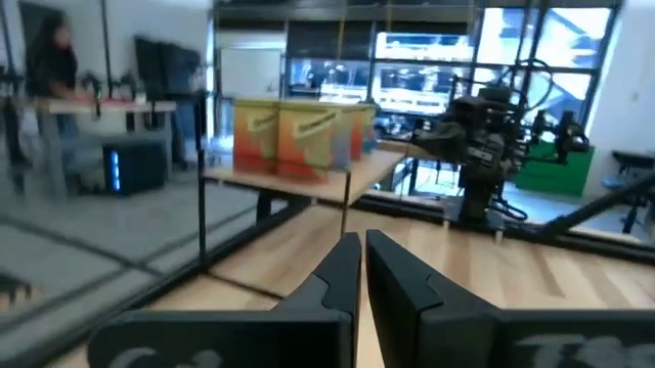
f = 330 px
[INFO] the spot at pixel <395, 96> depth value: 4.17 m
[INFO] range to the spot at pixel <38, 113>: 2.71 m
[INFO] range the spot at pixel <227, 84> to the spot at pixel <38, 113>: 2.35 m
